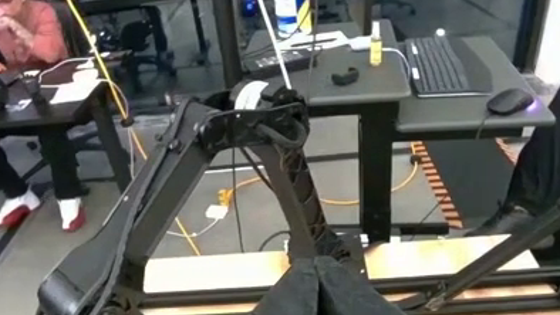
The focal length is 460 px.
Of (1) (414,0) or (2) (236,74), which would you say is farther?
(1) (414,0)

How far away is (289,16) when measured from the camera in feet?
4.665

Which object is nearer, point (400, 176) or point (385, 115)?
point (385, 115)

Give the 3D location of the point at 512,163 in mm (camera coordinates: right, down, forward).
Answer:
(1146, 35, 2283)

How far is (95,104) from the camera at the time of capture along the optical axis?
1.920 metres

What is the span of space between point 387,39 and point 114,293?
118.4 cm

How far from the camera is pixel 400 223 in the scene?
1.952 m

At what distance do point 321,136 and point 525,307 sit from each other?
7.301ft

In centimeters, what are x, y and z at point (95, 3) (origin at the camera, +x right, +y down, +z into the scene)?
(-126.2, -105.0, 322.0)

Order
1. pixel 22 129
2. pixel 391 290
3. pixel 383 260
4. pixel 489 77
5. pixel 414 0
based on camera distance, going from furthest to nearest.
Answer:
1. pixel 414 0
2. pixel 22 129
3. pixel 489 77
4. pixel 383 260
5. pixel 391 290

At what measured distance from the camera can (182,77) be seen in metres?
3.448

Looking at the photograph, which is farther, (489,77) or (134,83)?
(134,83)

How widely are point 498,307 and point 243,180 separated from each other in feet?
6.335

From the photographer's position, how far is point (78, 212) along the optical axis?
7.779 feet

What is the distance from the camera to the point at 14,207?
2.475 meters

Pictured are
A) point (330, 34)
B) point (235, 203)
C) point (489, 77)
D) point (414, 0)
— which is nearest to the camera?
point (489, 77)

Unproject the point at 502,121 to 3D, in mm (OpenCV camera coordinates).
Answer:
(496, -79, 1040)

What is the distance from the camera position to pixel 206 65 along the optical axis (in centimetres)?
347.3

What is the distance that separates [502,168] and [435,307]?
5.920 feet

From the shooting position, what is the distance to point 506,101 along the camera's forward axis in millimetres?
1072

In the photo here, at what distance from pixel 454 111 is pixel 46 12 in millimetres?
1995

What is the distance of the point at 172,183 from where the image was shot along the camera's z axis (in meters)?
0.416

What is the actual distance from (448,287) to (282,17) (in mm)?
1009
